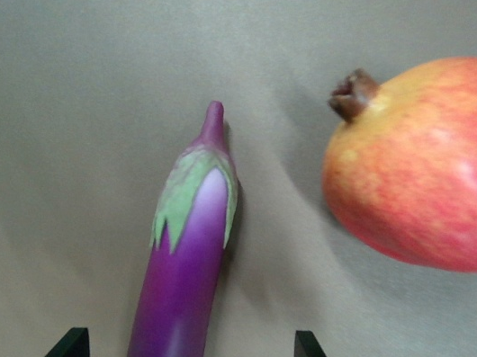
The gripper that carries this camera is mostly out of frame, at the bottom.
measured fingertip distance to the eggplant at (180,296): 3.5 cm
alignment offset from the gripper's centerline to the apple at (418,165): right by 7.1 cm / up by 8.3 cm
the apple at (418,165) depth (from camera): 10.3 cm
